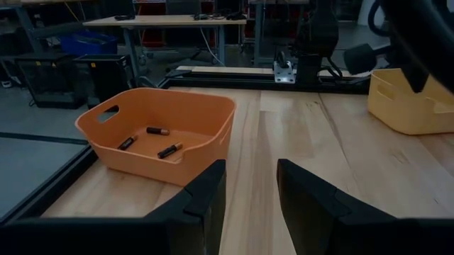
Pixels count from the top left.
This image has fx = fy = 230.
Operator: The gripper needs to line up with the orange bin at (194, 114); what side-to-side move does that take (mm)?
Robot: 68 mm left, approximately.
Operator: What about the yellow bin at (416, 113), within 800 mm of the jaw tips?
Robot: yes
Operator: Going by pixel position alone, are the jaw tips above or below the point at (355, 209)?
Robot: In the frame, the jaw tips are above the point at (355, 209).
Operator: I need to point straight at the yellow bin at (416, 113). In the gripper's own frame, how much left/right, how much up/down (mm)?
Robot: Shift 307 mm right and 50 mm down.
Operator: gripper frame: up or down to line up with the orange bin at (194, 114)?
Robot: It's down.
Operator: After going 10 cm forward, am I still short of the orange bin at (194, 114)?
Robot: yes
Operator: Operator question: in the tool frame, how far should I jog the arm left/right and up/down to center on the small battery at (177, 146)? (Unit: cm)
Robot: Move 9.4 cm left and 9.7 cm down.
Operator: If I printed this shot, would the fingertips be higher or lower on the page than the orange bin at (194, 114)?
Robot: In the shot, the fingertips appear lower than the orange bin at (194, 114).
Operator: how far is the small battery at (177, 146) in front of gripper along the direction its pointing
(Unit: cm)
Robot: Roughly 24.6 cm ahead of the tips.
